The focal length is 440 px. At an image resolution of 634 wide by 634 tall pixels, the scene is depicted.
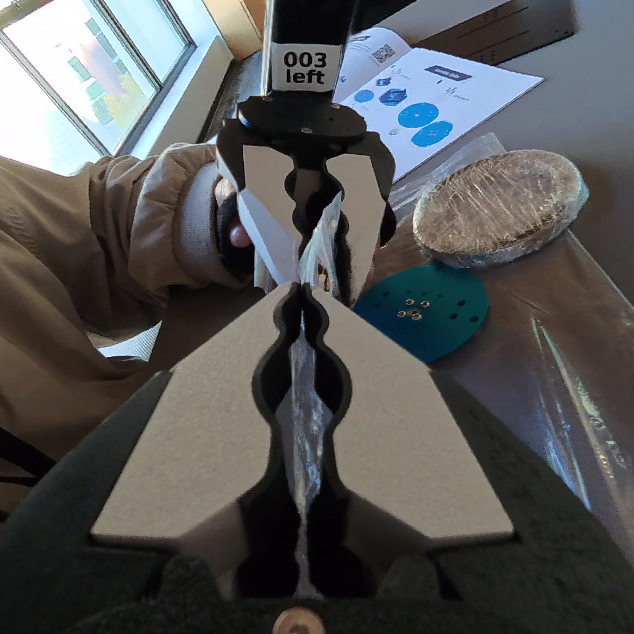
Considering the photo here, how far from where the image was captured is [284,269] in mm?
177

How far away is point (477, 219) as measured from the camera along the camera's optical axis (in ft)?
0.886

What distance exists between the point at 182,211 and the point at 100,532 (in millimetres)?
313

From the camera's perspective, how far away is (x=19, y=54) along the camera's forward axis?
2.355 m

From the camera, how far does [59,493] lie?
6.8cm

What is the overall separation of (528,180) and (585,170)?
33mm

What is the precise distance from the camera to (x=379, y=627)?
49 mm

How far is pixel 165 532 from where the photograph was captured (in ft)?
0.205

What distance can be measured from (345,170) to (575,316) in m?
0.131

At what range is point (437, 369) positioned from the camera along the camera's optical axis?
22.8cm

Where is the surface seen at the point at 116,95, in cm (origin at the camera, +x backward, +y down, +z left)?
(-310.4, -154.6, 140.9)

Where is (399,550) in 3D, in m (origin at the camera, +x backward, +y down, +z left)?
(-0.065, 0.035, -0.012)

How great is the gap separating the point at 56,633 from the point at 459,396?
0.246 feet

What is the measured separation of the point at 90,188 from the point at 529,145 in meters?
0.376

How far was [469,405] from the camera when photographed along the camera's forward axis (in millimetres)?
87

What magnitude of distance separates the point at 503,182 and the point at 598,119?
79mm

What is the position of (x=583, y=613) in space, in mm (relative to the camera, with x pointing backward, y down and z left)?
(-54, 37, -34)

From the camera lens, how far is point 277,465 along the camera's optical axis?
0.075m
